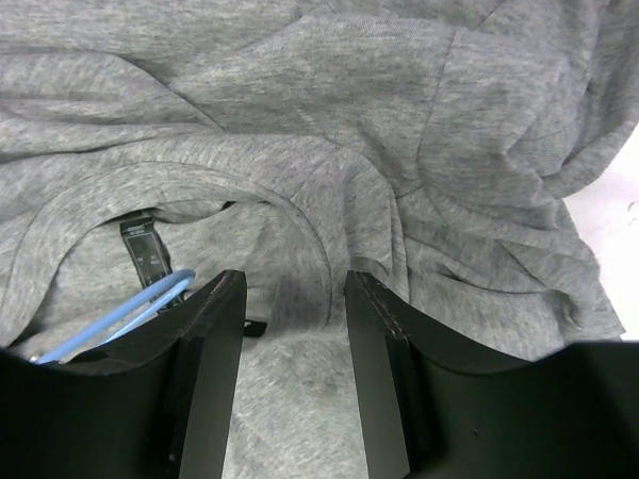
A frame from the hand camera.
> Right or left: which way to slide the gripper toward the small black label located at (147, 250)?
Left
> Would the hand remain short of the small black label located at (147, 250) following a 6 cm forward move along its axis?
No
